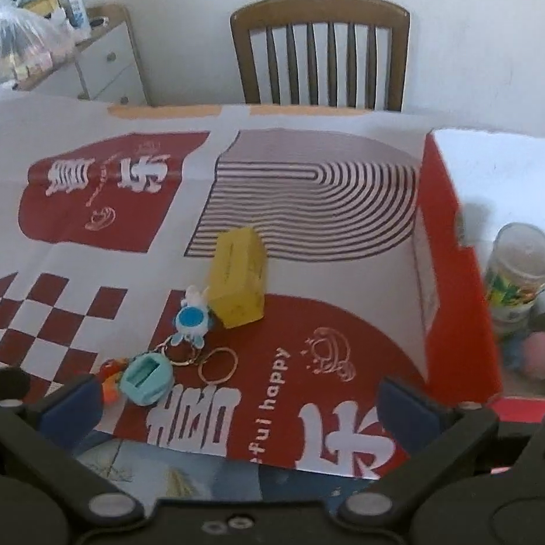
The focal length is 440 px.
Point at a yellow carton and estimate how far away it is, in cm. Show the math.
Position in the image: (239, 263)
Endpoints: (234, 327), (239, 228)
Apparent size = √((239 - 234)² + (327 - 228)²) = 99 px
Actual size ≈ 7.8 cm
Distance = focal length · actual size / apparent size = 440 · 7.8 / 99 = 34.7 cm
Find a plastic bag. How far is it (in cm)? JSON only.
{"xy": [6, 44], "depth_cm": 72.6}
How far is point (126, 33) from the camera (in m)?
1.07
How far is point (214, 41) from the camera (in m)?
1.09
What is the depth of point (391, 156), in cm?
43.2
